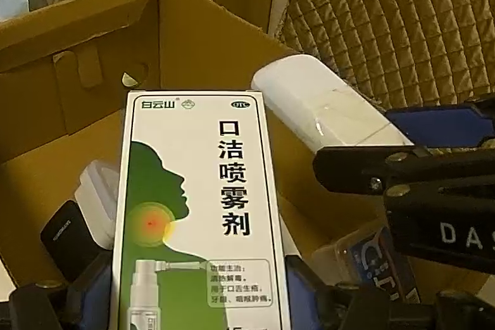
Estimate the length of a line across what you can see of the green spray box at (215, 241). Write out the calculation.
Actual size ≈ 5.2 cm
Edge pixels: (115, 241), (281, 241)
Apparent size = 281 − 115 = 166 px
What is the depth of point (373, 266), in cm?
24.7
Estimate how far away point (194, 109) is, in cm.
17.7
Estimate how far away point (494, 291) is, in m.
0.758
